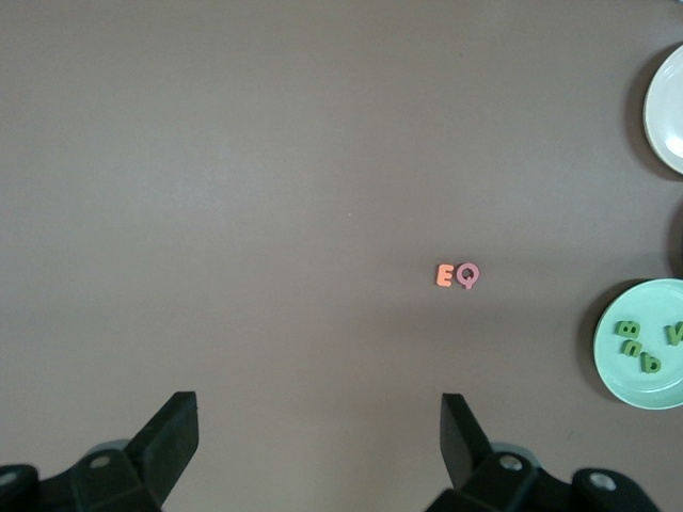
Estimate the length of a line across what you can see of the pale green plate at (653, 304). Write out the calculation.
Real size ~ 18.5 cm
Edges: (638, 285), (638, 406)
Size in the image = 406 - 285 = 121 px
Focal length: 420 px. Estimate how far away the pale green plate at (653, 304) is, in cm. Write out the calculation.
Distance from the camera = focal length * real size / size in the image = 420 * 18.5 / 121 = 64.2 cm
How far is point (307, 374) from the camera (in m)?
0.633
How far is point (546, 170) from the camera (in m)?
0.604
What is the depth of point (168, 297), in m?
0.618
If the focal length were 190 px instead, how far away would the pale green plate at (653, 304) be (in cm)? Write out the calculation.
Distance from the camera = focal length * real size / size in the image = 190 * 18.5 / 121 = 29.0 cm
